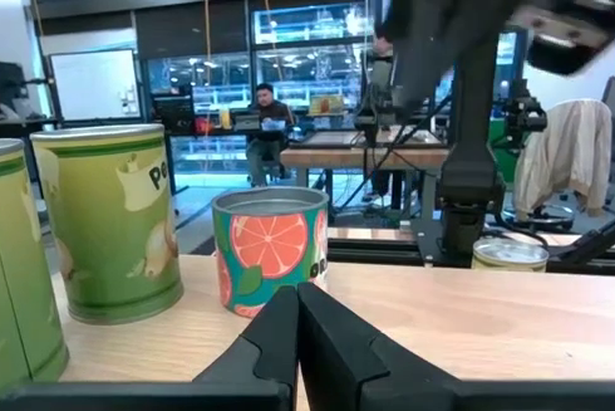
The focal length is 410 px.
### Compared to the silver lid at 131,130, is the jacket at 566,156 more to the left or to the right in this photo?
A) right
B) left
A

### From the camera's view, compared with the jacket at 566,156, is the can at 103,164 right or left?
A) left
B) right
A

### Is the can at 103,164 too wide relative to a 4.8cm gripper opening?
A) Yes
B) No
A

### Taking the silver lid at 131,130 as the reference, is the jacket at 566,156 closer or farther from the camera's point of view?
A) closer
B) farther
B

